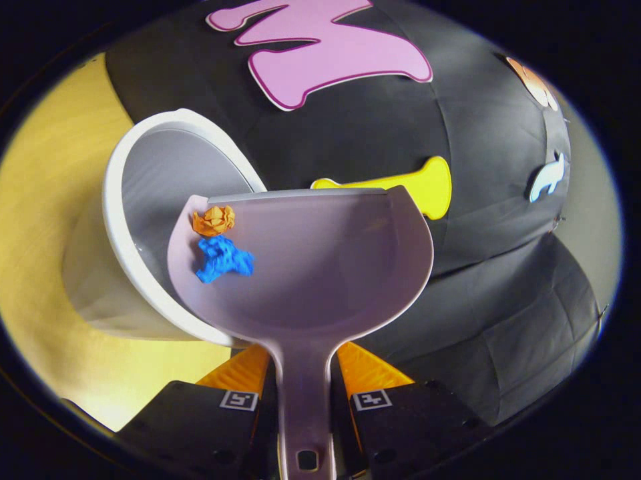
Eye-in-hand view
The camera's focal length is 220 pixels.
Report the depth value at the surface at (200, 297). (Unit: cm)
12.5 centimeters

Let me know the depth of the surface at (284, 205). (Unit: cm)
17.2 centimeters

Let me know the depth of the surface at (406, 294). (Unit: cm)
12.9 centimeters

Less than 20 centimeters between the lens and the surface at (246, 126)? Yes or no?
No

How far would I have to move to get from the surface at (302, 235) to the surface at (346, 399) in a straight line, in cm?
12.9 centimeters

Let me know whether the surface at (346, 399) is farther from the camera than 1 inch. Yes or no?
Yes

